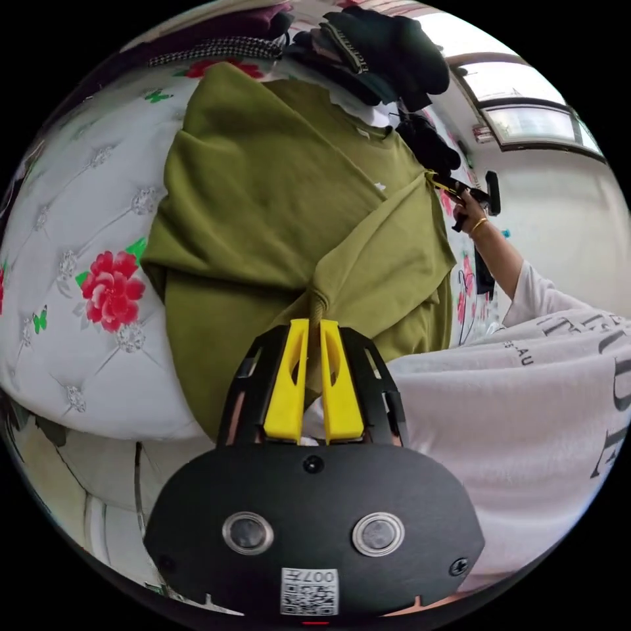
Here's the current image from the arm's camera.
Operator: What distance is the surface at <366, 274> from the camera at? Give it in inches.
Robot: 8.9 inches
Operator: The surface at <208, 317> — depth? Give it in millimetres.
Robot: 137 millimetres
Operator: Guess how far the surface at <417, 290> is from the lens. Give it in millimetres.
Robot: 284 millimetres
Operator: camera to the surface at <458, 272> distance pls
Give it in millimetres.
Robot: 539 millimetres
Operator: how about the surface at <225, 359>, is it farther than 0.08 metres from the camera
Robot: yes
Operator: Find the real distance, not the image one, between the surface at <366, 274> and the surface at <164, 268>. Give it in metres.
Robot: 0.216 metres
